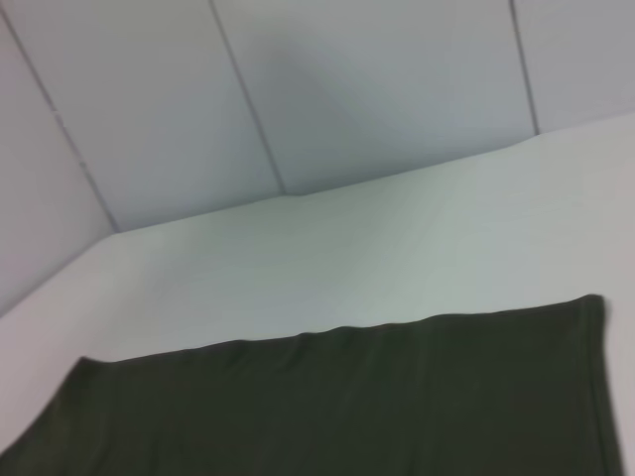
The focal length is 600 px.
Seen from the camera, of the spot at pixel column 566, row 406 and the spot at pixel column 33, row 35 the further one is the spot at pixel column 33, row 35.
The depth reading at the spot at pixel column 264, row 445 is 442 millimetres.
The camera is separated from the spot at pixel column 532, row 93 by 781 millimetres.
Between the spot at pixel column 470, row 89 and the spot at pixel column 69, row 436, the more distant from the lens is the spot at pixel column 470, row 89.
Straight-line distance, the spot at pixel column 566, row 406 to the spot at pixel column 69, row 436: 418 millimetres.
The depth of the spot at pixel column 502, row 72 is 778 millimetres.
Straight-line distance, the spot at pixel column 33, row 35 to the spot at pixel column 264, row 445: 850 millimetres.
